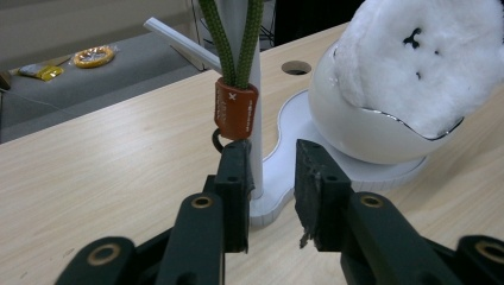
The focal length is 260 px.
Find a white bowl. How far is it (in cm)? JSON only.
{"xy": [370, 134], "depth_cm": 20.3}
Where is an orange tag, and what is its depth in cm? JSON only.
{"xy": [235, 100], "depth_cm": 13.3}
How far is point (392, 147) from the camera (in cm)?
20.6
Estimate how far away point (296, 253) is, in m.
0.209
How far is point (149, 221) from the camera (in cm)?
23.5
